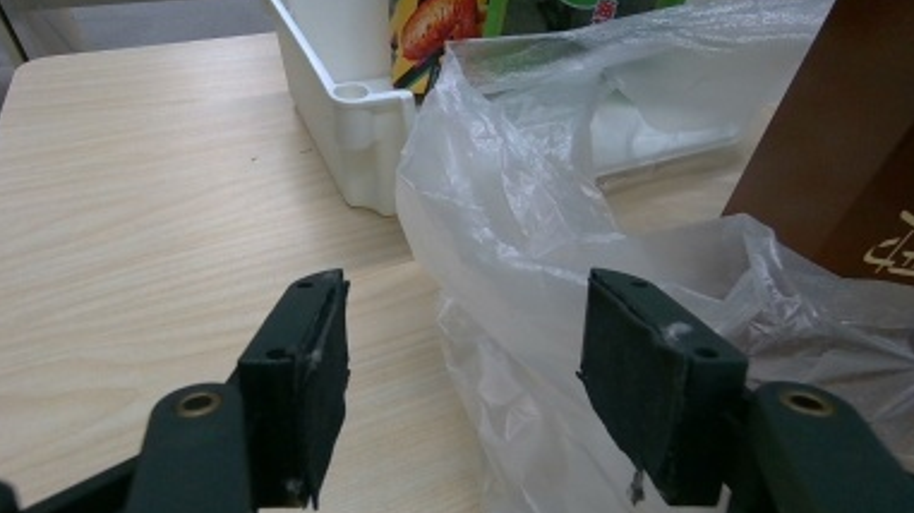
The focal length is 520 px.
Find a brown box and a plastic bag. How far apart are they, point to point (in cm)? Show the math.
Brown box: pixel (836, 183), depth ≈ 11.8 cm
Plastic bag: pixel (504, 204), depth ≈ 16.3 cm
Offset in the image plane ≈ 6.9 cm
Depth offset = 16.3 - 11.8 = 4.5 cm
Straight-line distance = √(offset in the image plane² + depth offset²) = √(6.9² + 4.5²) = 8.2 cm
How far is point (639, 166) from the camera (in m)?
0.317
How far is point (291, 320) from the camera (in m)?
0.082
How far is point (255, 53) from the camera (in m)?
0.442
